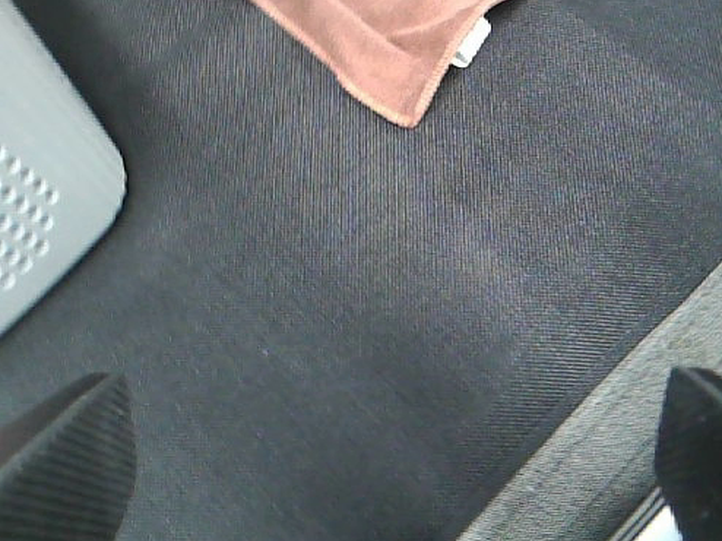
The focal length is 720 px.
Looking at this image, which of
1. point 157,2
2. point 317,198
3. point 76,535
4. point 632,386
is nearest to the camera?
point 76,535

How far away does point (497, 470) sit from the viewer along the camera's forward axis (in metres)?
0.320

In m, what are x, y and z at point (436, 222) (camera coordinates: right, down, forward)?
(0.038, -0.024, 0.362)

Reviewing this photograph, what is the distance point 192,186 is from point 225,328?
82 millimetres

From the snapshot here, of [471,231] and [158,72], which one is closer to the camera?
[471,231]

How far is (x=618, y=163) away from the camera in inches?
14.15

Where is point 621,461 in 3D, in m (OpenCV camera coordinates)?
(0.115, 0.084, 0.321)

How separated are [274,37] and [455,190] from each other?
0.473ft

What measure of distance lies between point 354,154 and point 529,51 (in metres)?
0.113

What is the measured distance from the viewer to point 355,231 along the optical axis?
366 millimetres

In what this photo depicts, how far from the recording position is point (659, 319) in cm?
33.2

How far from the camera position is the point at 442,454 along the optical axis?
1.068ft

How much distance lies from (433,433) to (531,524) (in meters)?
0.056

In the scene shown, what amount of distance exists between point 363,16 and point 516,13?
0.087m

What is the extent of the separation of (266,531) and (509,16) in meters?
0.293

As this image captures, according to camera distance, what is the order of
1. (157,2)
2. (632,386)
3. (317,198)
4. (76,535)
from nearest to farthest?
(76,535) → (632,386) → (317,198) → (157,2)

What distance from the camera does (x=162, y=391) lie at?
35.3 cm

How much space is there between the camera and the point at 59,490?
9.9 cm

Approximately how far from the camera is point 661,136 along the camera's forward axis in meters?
0.361

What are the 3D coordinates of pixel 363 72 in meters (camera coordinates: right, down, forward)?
(0.001, -0.109, 0.393)

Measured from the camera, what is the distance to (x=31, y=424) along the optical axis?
10.0 centimetres

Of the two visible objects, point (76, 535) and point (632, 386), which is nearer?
point (76, 535)

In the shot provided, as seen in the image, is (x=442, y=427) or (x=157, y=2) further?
(x=157, y=2)
